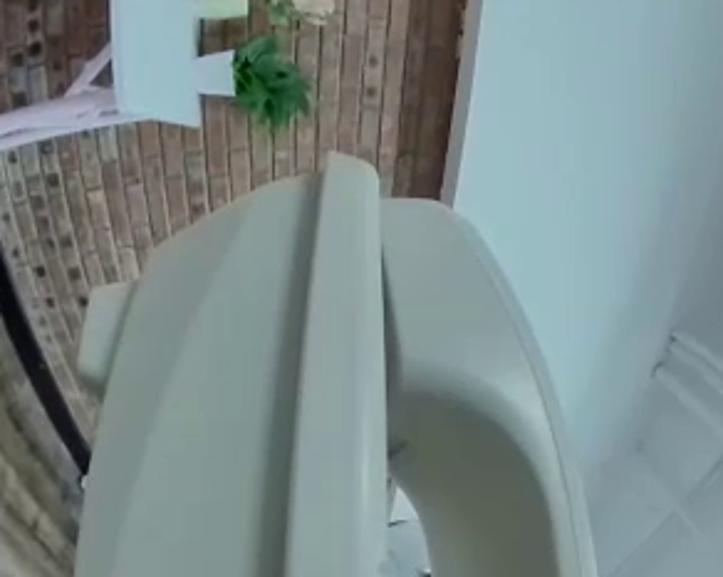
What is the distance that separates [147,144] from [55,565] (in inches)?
55.98

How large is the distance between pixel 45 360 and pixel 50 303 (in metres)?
0.226

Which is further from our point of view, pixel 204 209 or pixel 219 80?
pixel 204 209

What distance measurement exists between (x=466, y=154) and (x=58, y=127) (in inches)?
39.63

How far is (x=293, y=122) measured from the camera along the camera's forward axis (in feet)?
3.430

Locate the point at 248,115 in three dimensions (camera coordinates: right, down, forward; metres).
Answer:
(-0.290, -0.473, 1.008)

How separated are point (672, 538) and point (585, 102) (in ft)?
7.603

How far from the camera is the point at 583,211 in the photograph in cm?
119.6

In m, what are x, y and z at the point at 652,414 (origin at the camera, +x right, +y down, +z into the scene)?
(1.724, 0.617, 1.800)

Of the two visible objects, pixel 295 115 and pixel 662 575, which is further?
pixel 662 575

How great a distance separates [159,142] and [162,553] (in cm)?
114.4

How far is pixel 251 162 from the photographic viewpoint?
1.058m

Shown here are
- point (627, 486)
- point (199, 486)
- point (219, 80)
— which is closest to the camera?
point (199, 486)

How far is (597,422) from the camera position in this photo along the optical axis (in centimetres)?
172.5

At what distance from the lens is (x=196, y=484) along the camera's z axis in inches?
2.22

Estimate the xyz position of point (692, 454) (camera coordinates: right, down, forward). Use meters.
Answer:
(1.814, 0.744, 1.504)

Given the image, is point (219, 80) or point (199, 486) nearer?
point (199, 486)

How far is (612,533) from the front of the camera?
6.276ft

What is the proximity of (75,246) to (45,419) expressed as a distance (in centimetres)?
68.7

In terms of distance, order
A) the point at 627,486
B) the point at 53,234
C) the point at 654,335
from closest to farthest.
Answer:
the point at 53,234 < the point at 654,335 < the point at 627,486

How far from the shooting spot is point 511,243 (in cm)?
118.8

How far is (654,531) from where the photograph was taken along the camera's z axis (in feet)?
5.307

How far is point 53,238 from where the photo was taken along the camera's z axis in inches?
38.10
